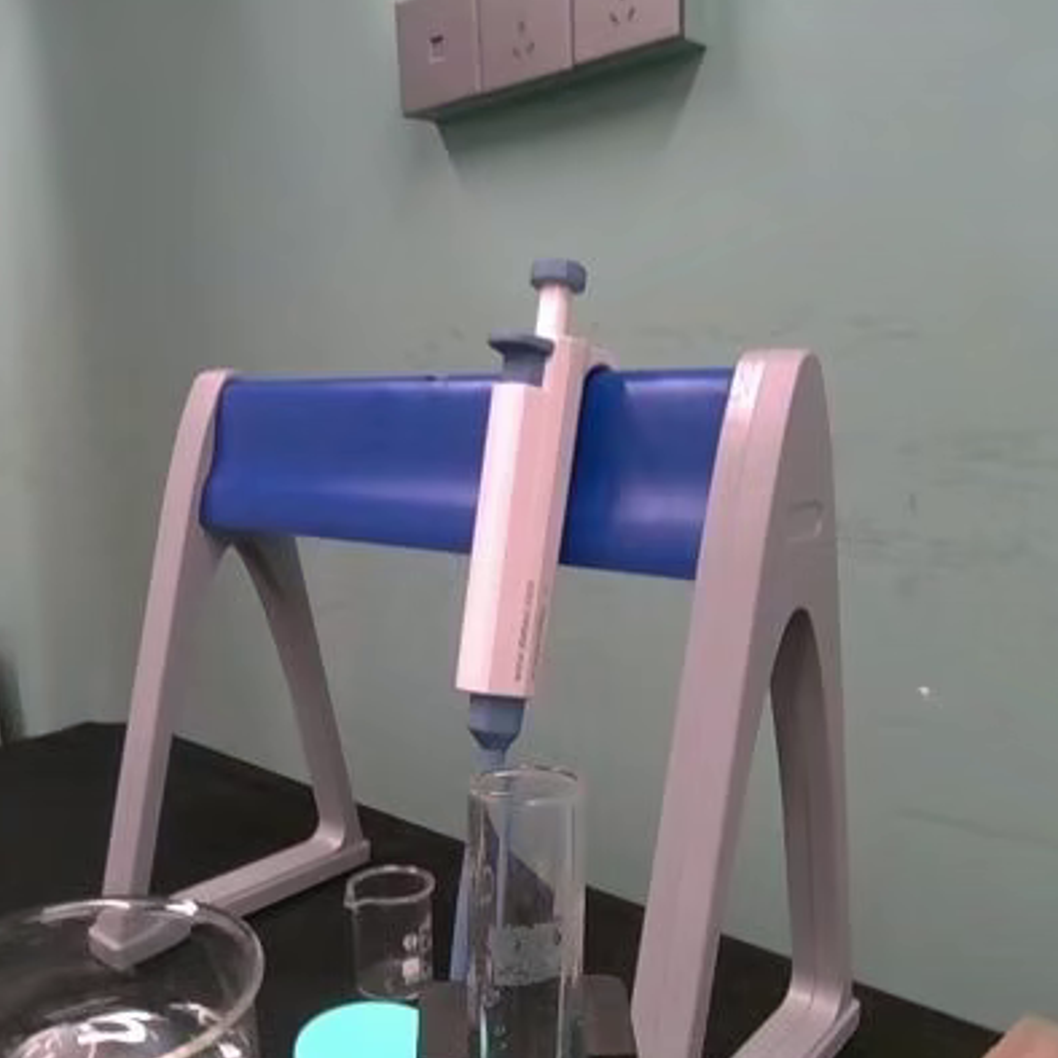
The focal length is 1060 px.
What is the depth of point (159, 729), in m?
0.491
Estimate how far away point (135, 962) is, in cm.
31.1
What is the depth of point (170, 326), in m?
1.208
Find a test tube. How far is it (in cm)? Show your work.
Location: (530, 844)
Edges: (471, 997), (578, 996)
Size in pixels = sqrt((578 - 471)^2 + (997 - 996)^2) = 107 px
True size: about 1.5 cm
Distance from the camera = focal length * true size / size in pixels = 1060 * 1.5 / 107 = 14.9 cm
